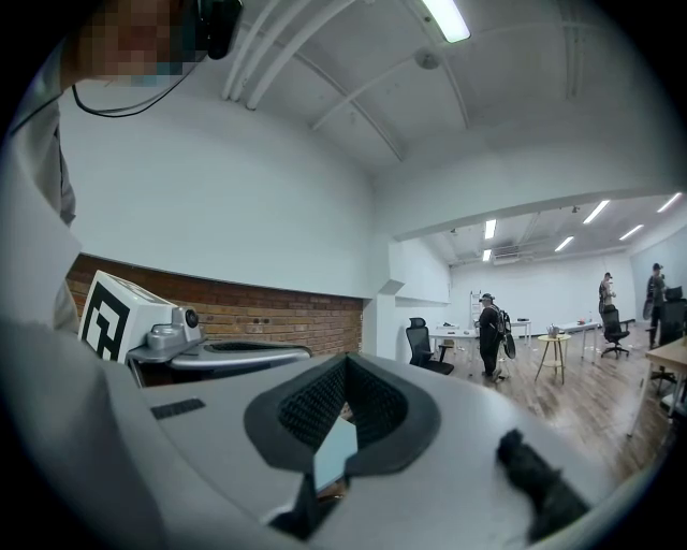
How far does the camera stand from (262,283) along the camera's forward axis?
92.9 centimetres

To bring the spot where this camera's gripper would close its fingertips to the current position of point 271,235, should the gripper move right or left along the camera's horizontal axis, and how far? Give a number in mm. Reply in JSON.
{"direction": "left", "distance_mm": 487}

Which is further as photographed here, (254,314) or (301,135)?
(301,135)

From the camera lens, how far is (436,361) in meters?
2.203

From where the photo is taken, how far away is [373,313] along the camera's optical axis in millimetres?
1721

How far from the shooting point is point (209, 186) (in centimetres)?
71.8

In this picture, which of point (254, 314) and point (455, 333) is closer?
point (254, 314)

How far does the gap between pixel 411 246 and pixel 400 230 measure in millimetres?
1329

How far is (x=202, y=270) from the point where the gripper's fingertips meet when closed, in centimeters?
94.8

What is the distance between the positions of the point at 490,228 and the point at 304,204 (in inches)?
140.67

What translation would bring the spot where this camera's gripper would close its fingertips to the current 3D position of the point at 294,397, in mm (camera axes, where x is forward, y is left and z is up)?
(-47, 15, -1)

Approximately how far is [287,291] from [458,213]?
1702mm

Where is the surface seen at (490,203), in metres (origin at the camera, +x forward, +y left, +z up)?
(1.124, -1.322, 0.657)

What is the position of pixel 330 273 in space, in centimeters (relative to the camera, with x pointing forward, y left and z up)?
(134.4, 13.2, 1.4)

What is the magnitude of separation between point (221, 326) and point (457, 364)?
431.1 centimetres

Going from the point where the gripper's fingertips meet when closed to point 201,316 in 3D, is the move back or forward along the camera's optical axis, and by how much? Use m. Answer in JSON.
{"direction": "forward", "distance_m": 0.637}

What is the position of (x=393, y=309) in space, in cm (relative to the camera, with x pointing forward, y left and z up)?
(194.2, -58.8, -43.2)

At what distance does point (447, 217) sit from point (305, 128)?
1.689 metres

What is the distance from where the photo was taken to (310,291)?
1.186 metres

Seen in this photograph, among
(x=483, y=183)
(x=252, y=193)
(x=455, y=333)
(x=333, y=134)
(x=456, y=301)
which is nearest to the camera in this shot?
(x=252, y=193)

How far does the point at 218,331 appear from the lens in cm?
80.3

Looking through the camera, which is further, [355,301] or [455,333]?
[455,333]

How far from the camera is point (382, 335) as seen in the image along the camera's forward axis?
5.618 ft

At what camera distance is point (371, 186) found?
2.064m

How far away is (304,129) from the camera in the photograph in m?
1.282

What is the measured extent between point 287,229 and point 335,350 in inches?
45.37

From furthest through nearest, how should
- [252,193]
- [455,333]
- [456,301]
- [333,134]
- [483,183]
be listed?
1. [456,301]
2. [455,333]
3. [333,134]
4. [483,183]
5. [252,193]
